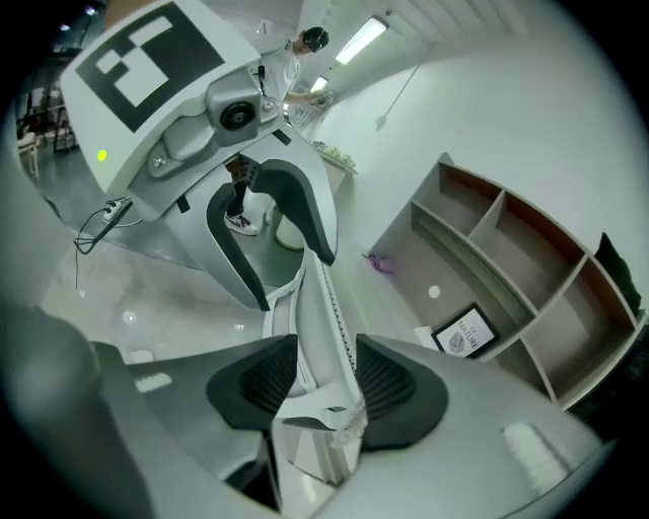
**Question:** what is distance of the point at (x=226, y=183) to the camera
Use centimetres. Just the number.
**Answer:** 9.4

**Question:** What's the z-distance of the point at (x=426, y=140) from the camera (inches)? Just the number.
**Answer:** 26.6

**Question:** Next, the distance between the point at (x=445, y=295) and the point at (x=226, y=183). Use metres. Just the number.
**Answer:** 0.712

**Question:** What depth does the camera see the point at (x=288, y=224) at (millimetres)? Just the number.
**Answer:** 1179

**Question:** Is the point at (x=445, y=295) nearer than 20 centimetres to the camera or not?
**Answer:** Nope.

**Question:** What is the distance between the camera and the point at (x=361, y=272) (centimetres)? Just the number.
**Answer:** 61.0

